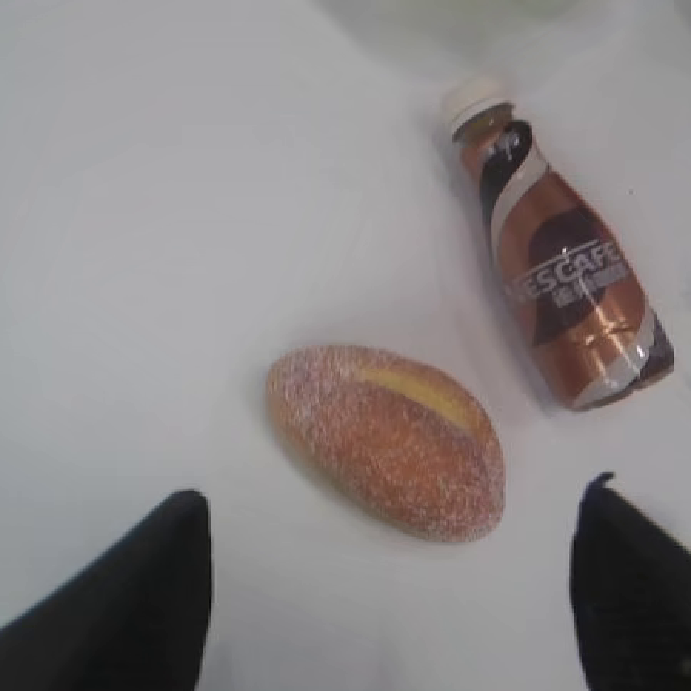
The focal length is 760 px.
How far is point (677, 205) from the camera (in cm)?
41.9
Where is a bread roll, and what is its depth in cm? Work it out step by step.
Location: (388, 439)
Opposite edges: (268, 374), (504, 492)
Size in the image = sqrt((504 - 268)^2 + (492 - 374)^2) = 264 px
Real size ≈ 10.6 cm
Depth = focal length * real size / size in the image = 760 * 10.6 / 264 = 30.5 cm
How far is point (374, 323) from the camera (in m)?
0.352
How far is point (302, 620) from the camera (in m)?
0.315
